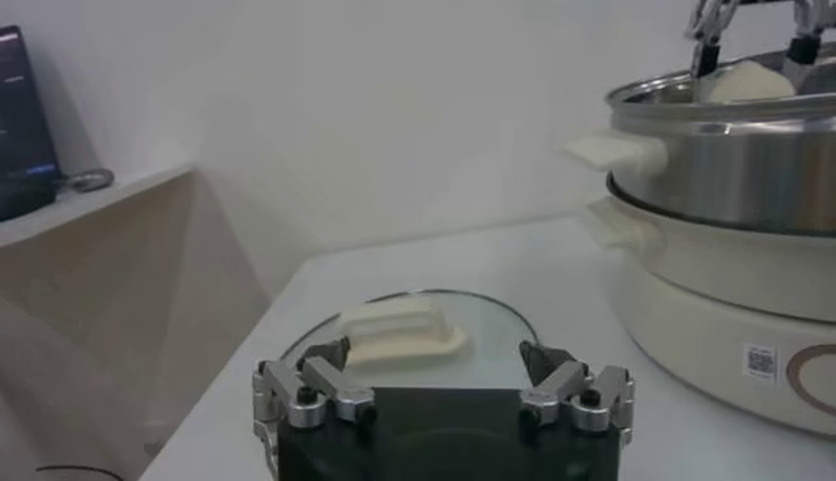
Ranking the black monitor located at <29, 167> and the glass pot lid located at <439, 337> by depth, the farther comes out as the black monitor.
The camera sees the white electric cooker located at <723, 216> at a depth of 256 mm.
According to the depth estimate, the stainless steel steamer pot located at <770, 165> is 229 mm from the camera.
